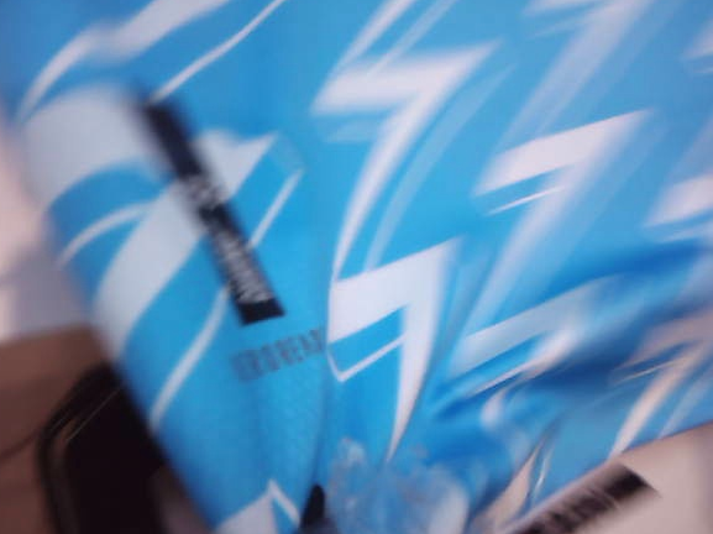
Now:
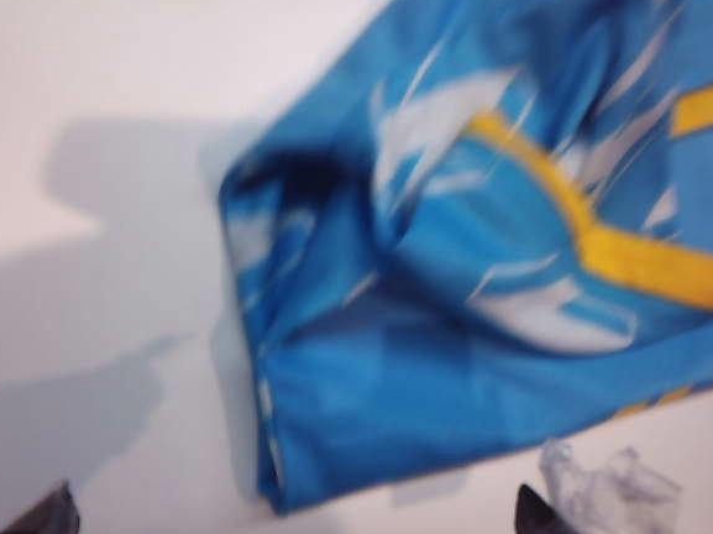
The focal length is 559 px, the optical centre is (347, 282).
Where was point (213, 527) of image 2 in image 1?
out of view
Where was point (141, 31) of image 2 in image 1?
out of view
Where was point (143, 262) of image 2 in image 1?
out of view
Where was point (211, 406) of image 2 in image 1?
out of view
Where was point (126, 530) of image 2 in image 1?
out of view
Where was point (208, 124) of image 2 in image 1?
out of view
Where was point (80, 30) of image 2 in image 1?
out of view
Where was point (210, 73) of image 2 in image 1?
out of view
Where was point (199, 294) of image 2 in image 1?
out of view
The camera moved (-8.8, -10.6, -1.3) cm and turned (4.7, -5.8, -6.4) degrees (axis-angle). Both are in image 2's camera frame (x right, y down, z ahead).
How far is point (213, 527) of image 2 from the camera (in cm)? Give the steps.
Match in image 1: out of view, so can't triangulate
Depth ≈ 19.2 cm
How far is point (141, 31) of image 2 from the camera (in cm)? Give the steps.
Match in image 1: out of view, so can't triangulate
Depth ≈ 18.3 cm
